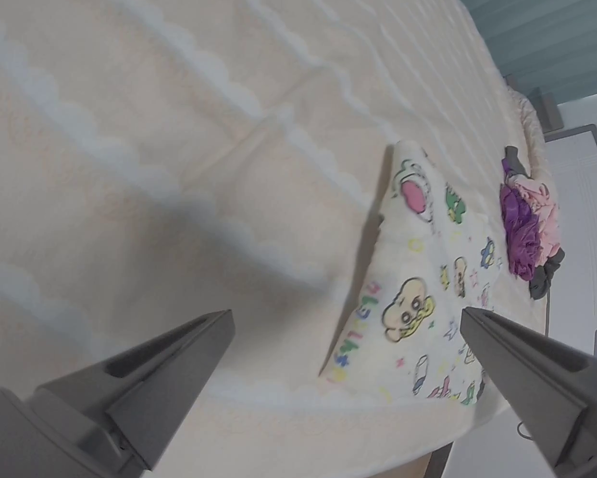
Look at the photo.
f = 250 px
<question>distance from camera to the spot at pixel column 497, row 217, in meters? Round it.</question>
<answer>0.41m.</answer>
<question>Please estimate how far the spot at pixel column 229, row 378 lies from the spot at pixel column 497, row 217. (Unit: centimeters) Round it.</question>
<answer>Roughly 54cm in a straight line.</answer>
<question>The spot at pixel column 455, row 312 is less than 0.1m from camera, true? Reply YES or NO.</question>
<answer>NO</answer>
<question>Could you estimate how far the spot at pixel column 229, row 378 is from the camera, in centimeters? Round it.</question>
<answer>I'd say 13cm.</answer>
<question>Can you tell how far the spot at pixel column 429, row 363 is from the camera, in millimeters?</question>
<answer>Looks like 173mm.</answer>
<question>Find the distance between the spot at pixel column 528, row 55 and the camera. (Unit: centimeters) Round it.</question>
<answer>It's about 82cm away.</answer>
